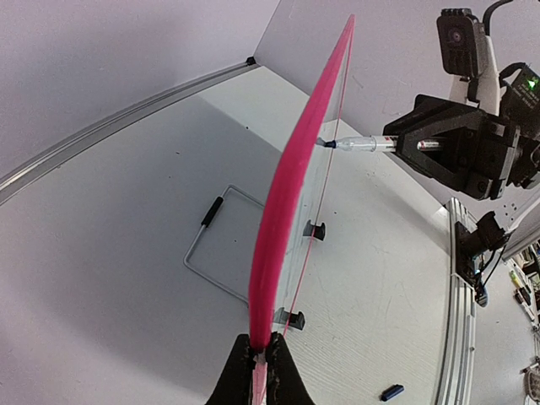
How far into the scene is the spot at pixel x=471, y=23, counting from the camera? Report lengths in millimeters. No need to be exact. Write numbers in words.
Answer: one hundred forty-two millimetres
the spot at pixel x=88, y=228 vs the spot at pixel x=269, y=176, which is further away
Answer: the spot at pixel x=269, y=176
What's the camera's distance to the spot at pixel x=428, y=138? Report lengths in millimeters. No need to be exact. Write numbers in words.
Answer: one hundred eighty-three millimetres
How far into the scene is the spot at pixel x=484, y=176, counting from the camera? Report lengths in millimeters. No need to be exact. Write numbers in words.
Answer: one hundred seventy-five millimetres
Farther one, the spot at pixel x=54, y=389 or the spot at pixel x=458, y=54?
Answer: the spot at pixel x=54, y=389
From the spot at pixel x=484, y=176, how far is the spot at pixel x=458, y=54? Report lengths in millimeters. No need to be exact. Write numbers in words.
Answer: ninety-six millimetres
